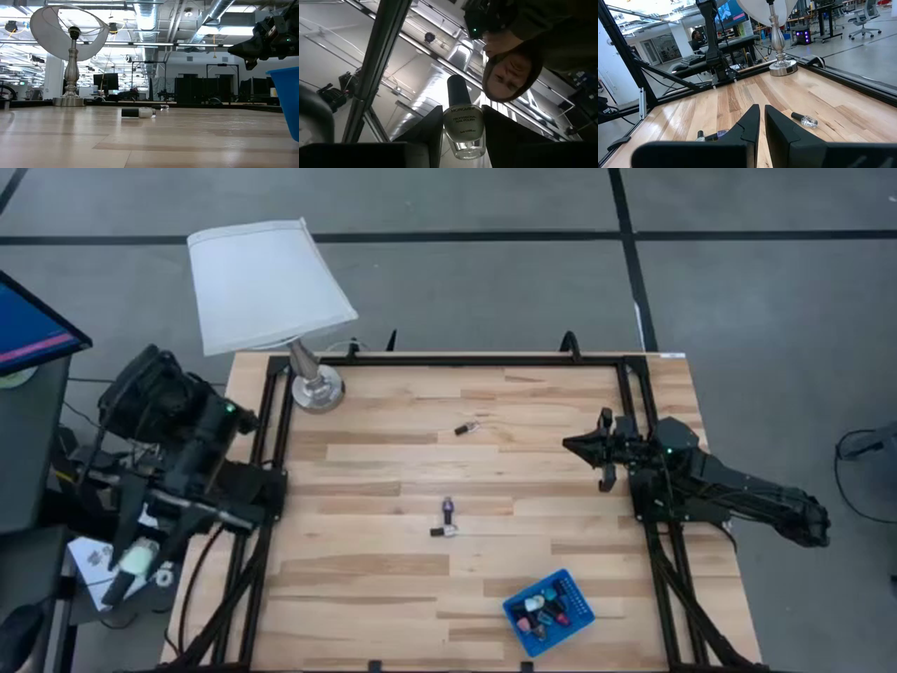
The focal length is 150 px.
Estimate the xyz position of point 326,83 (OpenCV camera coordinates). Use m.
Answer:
(-1.378, -0.019, 1.673)

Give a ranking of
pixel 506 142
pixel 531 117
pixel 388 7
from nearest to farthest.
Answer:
pixel 506 142 < pixel 388 7 < pixel 531 117

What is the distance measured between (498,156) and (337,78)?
215.1 cm

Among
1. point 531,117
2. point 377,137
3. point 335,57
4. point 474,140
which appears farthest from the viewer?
point 531,117

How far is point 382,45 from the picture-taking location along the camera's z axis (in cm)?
26.1

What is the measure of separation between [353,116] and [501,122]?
0.37 m

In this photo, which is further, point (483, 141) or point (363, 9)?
point (363, 9)

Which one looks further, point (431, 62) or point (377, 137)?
point (431, 62)

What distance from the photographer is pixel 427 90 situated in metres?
2.38

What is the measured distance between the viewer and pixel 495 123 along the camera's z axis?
0.253 feet

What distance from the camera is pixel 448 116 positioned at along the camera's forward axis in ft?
0.31

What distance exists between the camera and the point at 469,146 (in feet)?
0.29

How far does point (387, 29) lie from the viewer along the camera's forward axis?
248 millimetres

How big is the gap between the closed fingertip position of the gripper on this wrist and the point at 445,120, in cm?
2.0

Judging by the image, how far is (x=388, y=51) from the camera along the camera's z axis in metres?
0.28

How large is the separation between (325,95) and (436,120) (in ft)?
6.61

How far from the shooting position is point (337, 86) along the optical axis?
169.9 cm

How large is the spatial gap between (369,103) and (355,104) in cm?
3.1

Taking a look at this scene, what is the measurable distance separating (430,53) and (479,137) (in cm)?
264.2

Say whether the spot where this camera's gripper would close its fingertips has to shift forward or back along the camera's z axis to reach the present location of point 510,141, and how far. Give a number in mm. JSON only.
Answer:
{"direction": "back", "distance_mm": 47}

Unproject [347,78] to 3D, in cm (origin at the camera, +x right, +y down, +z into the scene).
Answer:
(-123.4, -7.8, 181.9)

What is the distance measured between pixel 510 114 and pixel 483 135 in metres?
3.09

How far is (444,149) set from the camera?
186.3 centimetres

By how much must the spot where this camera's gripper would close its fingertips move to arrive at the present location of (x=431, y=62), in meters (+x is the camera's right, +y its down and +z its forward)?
(-0.343, -0.450, 2.762)

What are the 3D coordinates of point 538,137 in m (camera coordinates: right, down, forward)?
(0.036, 0.021, 0.061)

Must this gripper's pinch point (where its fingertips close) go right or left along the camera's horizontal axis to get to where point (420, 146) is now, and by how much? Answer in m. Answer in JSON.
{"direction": "left", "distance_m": 0.020}

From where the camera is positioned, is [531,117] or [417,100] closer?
[417,100]
